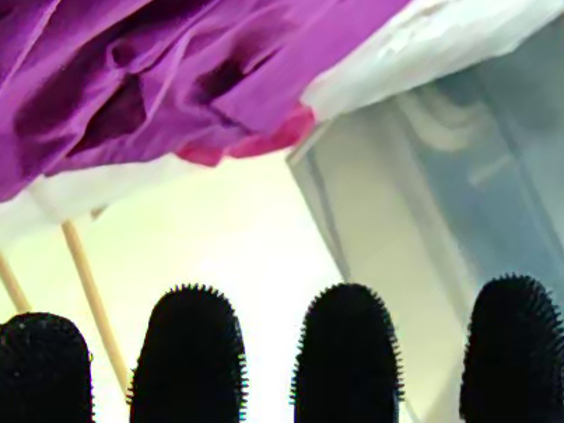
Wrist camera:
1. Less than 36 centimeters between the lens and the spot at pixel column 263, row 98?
No
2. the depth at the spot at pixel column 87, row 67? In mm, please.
343
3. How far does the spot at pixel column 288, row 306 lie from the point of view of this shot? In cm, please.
75.8
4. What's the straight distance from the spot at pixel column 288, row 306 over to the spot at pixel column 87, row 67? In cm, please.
45.2
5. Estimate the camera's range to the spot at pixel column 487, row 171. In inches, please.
37.5
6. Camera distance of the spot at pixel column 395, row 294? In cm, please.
82.7
